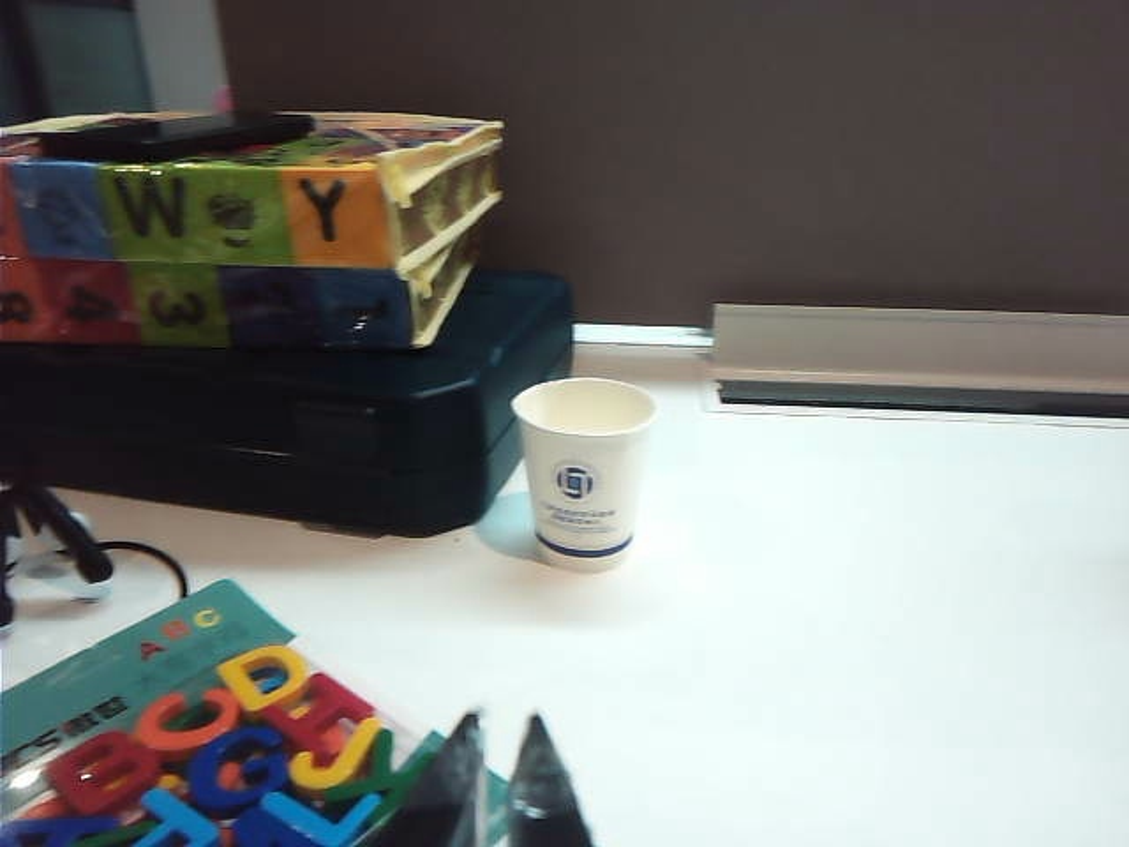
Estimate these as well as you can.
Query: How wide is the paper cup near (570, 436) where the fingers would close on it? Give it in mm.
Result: ~58 mm.
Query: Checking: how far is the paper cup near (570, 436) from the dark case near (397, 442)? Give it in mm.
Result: ~102 mm.
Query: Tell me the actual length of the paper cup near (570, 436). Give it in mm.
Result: ~102 mm.
